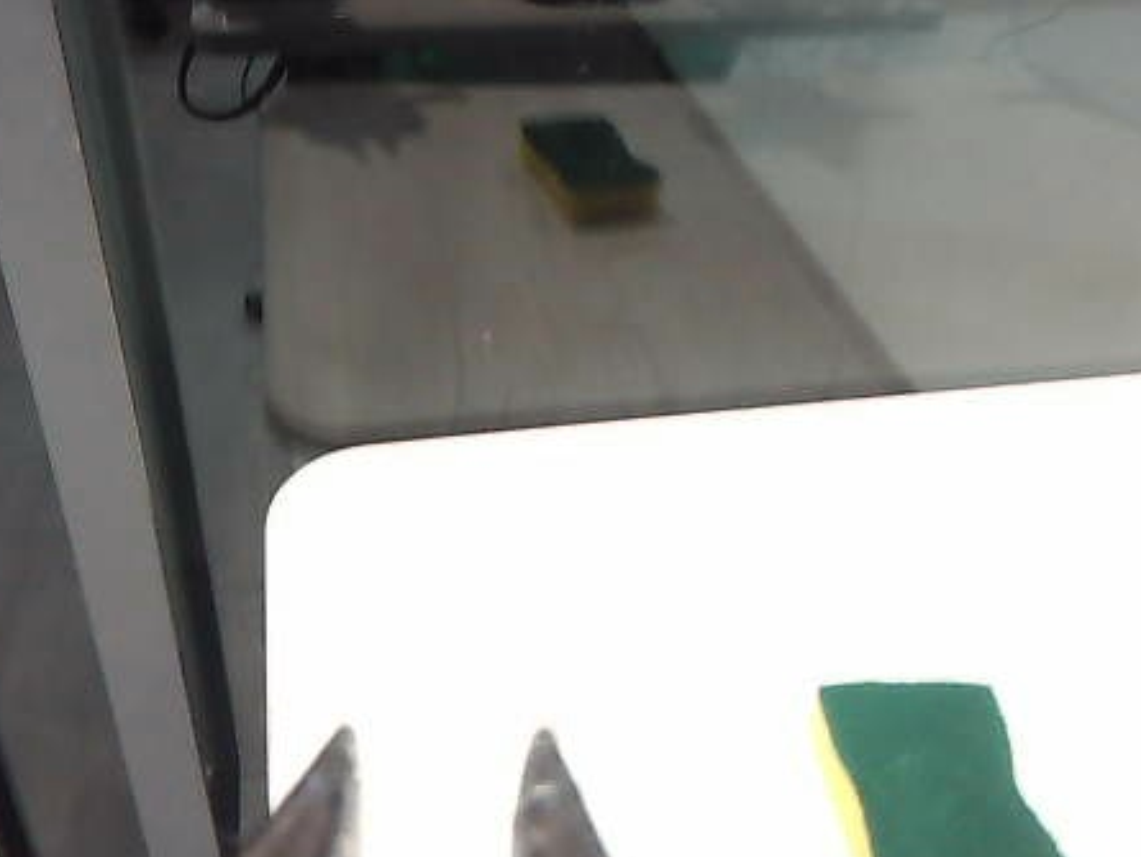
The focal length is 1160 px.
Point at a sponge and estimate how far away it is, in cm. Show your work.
Pixel: (942, 830)
Opposite edges: (850, 834), (1017, 786)
Apparent span = sqrt((1017 - 850)^2 + (834 - 786)^2) = 174 px
Physical span ≈ 6.2 cm
Distance = focal length * physical span / apparent span = 1160 * 6.2 / 174 = 41.3 cm
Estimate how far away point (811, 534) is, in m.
0.546
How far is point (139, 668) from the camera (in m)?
0.557
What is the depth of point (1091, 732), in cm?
46.0
